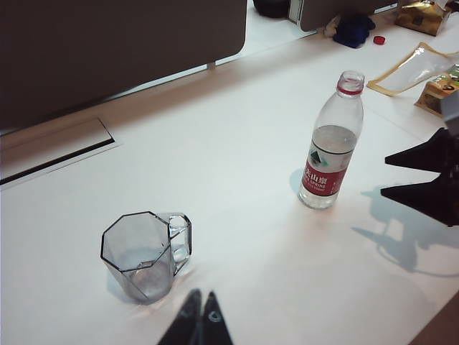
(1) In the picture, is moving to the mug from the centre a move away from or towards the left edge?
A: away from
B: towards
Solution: B
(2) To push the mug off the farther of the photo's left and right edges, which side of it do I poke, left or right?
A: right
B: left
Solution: B
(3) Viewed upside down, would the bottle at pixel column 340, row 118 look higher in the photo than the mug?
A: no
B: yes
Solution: A
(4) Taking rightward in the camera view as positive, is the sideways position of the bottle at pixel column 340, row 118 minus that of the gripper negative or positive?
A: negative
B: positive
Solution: B
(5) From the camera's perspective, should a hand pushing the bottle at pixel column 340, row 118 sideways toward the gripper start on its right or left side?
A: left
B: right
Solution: B
